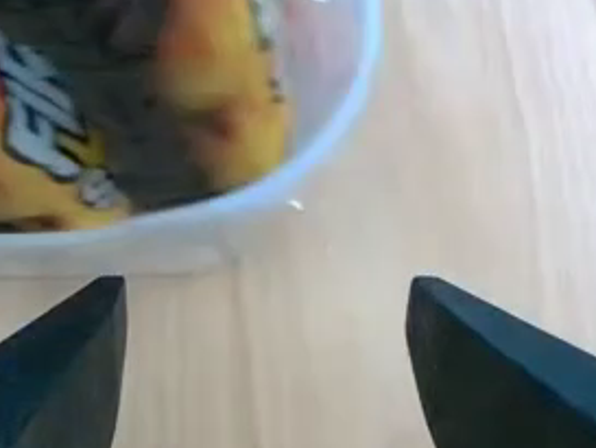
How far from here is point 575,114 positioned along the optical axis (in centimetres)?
17.4

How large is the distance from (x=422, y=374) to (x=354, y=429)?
2.11 inches

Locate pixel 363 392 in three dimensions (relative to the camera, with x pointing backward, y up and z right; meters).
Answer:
(-0.155, -0.035, 0.013)

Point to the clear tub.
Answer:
(335, 66)

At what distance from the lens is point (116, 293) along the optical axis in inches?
3.84

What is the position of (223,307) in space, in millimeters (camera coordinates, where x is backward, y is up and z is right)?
(-157, -18, -17)

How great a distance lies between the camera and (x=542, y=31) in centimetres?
17.9

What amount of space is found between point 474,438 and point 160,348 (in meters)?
0.082

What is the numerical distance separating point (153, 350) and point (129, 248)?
0.078 feet

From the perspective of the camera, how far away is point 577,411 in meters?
0.070

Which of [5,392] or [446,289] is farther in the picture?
[446,289]

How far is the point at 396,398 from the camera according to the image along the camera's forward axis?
0.155 meters

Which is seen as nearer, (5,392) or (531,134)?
(5,392)

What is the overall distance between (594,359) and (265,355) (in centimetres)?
8.4

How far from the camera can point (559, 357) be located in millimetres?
82

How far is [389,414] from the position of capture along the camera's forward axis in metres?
0.154

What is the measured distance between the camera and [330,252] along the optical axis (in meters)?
0.162

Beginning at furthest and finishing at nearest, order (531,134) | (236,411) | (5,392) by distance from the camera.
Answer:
(531,134)
(236,411)
(5,392)
